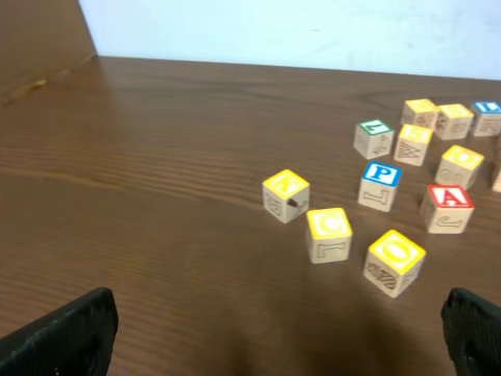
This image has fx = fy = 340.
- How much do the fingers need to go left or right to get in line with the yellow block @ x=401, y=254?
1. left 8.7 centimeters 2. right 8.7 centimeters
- 2
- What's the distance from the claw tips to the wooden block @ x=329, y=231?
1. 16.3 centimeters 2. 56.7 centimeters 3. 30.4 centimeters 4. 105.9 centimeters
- 1
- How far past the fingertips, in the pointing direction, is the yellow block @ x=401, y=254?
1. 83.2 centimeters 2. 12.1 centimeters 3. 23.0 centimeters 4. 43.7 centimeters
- 2
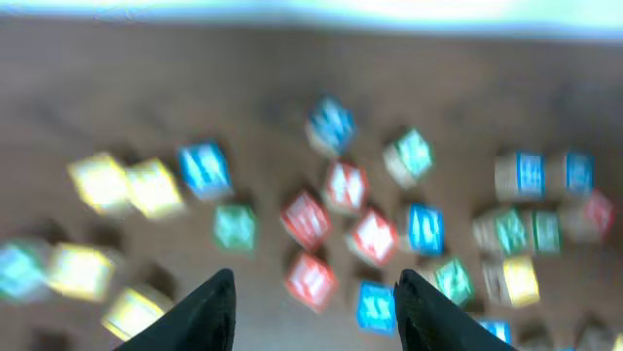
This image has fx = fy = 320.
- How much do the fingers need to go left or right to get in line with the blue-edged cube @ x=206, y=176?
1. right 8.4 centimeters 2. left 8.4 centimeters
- 2
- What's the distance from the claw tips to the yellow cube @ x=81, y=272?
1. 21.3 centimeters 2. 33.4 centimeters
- 1
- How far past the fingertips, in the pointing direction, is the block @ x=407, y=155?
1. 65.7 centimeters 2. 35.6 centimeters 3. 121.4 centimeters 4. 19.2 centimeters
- 4
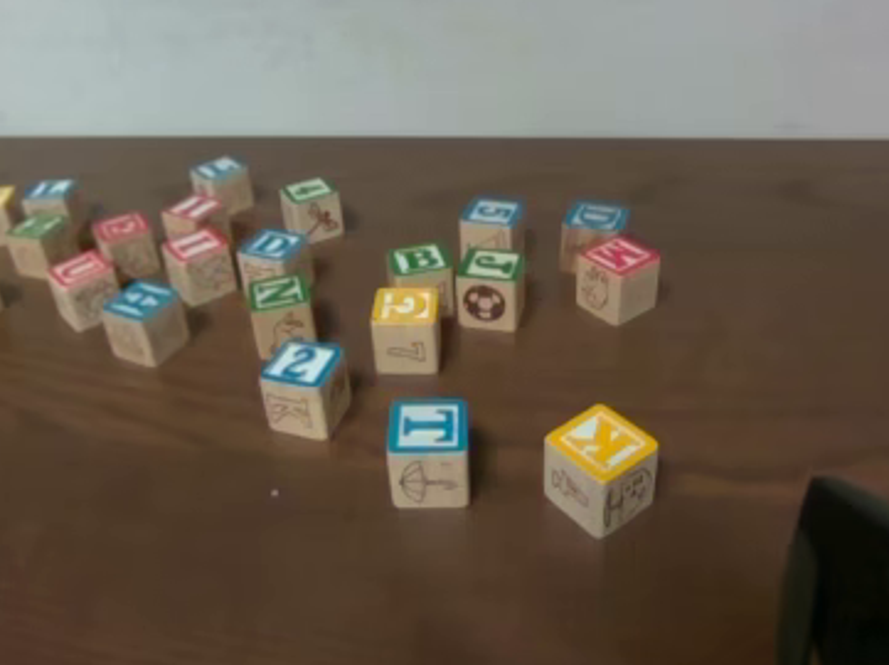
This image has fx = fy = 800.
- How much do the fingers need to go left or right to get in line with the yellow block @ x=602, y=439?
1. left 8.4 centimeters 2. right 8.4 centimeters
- 2
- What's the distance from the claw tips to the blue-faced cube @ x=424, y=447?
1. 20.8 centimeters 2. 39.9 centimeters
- 1
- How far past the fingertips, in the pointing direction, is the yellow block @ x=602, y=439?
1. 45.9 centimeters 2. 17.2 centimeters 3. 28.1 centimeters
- 2
